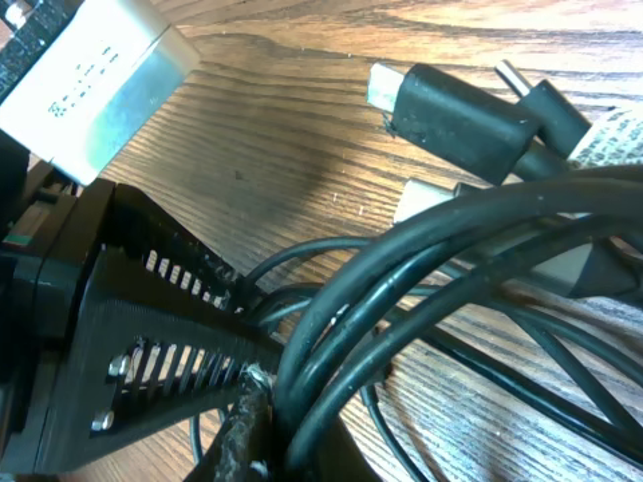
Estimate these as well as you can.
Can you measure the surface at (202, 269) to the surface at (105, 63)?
The distance separating the surface at (202, 269) and the surface at (105, 63) is roughly 8.5 centimetres.
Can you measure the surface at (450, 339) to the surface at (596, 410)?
The distance separating the surface at (450, 339) and the surface at (596, 410) is roughly 3.8 centimetres.
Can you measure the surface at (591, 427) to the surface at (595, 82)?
The distance separating the surface at (591, 427) and the surface at (595, 82) is roughly 8.3 centimetres.
